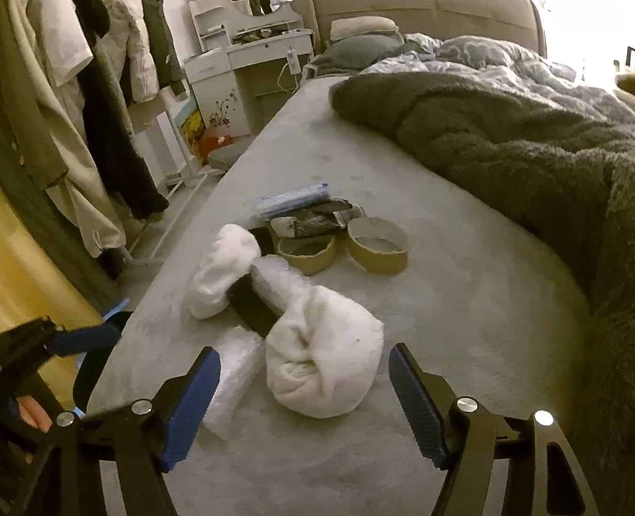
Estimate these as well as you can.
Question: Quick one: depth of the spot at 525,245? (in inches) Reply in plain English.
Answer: In this image, the depth of the spot at 525,245 is roughly 8.4 in.

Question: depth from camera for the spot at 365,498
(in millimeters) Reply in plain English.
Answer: From where the picture was taken, the spot at 365,498 is about 109 mm away.

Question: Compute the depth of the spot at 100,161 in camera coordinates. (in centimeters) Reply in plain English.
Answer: The distance between the lens and the spot at 100,161 is 57.6 cm.

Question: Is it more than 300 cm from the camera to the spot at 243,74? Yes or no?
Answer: No.

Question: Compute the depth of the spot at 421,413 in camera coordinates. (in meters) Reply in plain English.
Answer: Relative to the camera, the spot at 421,413 sits at a depth of 0.077 m.

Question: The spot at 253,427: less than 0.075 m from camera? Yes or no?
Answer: No.

